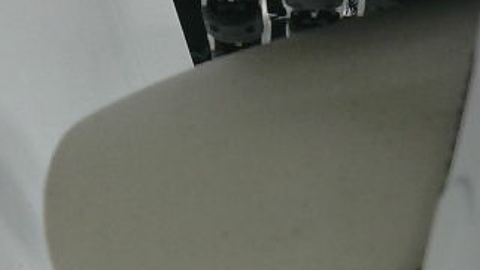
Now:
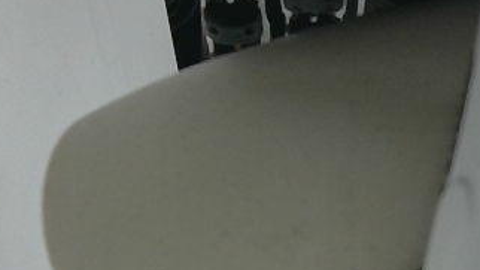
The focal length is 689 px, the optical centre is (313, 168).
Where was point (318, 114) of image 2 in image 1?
moved
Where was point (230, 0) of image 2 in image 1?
on the gripper
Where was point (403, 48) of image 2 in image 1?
moved
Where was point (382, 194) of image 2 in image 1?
moved
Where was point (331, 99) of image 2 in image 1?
moved
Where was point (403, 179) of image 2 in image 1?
moved
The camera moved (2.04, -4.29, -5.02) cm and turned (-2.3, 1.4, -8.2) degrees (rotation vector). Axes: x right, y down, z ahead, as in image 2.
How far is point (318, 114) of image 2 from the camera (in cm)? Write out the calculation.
Match in image 1: it moved, so can't triangulate
Depth by eye ~ 11.8 cm
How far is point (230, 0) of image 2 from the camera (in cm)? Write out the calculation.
Match in image 1: it moves with the camera, so can't triangulate
Depth by eye ~ 15.8 cm
